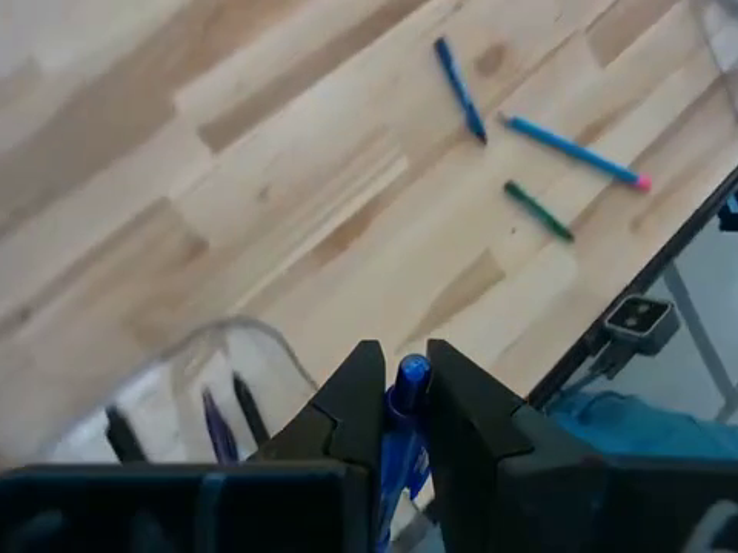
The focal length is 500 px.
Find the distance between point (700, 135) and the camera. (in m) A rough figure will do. 0.51 m, roughly.
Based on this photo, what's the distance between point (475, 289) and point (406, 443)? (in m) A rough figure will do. My estimate is 0.33 m.
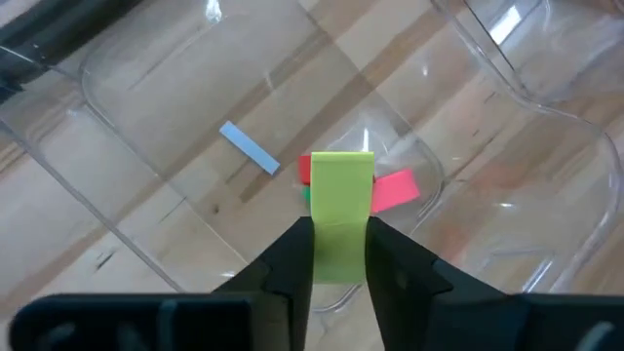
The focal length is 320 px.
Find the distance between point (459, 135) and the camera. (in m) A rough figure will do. 0.24 m, roughly.
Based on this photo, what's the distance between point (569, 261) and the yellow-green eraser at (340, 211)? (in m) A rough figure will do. My estimate is 0.26 m.
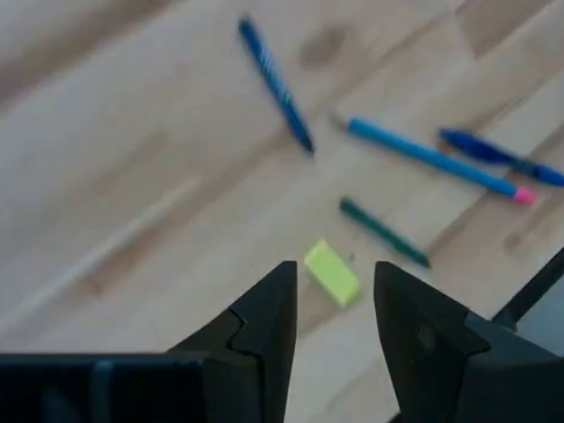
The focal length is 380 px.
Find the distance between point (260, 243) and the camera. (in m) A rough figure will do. 0.24 m, roughly.
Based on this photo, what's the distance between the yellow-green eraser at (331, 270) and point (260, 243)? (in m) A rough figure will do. My estimate is 0.05 m.
